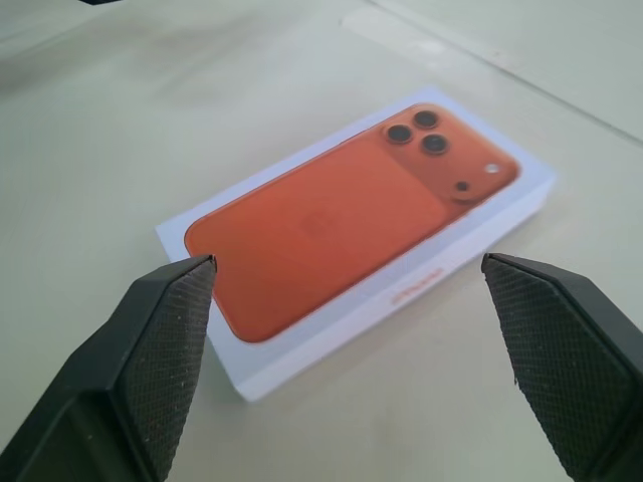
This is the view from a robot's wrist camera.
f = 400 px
<question>quick check: point (504, 52) or point (332, 178) closer to cam?</question>
<answer>point (332, 178)</answer>
<question>For this image, is point (610, 346) less than 1 inch away from the camera? Write 1 for yes and 0 for no.</question>
<answer>0</answer>
<question>Where along the depth axis is point (317, 215), counting from the camera?</question>
<answer>approximately 7.4 inches</answer>
<question>How far is point (240, 41) from me, looking through this camera?</question>
<answer>approximately 13.9 inches</answer>
